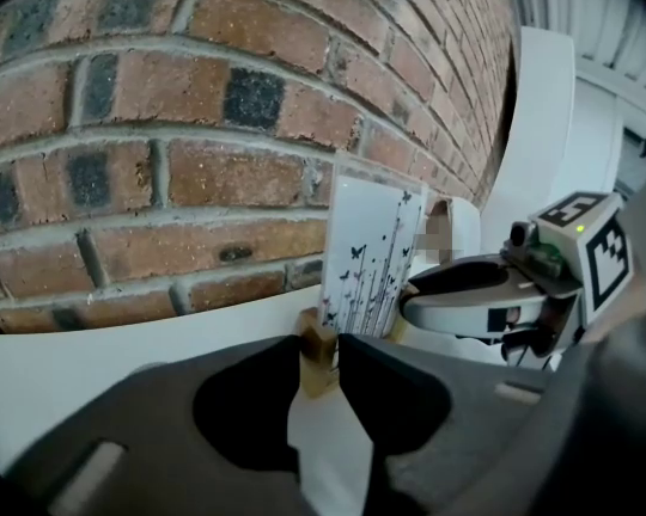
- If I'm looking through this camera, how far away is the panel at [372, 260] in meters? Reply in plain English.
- From the viewpoint of this photo, the panel at [372, 260] is 0.109 m away.
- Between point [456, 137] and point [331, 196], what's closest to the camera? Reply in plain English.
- Depth-wise, of point [456, 137] and point [331, 196], the nearer is point [331, 196].
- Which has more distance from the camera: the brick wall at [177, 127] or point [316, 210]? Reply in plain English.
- Of point [316, 210] and the brick wall at [177, 127], the one farther from the camera is point [316, 210].
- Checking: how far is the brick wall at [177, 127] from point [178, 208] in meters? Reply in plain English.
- A straight line from the brick wall at [177, 127] to point [178, 208] would be 0.056 m long.
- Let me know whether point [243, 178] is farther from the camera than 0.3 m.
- no
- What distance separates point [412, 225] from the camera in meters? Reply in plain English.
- Relative to the camera, point [412, 225] sits at a depth of 0.117 m.
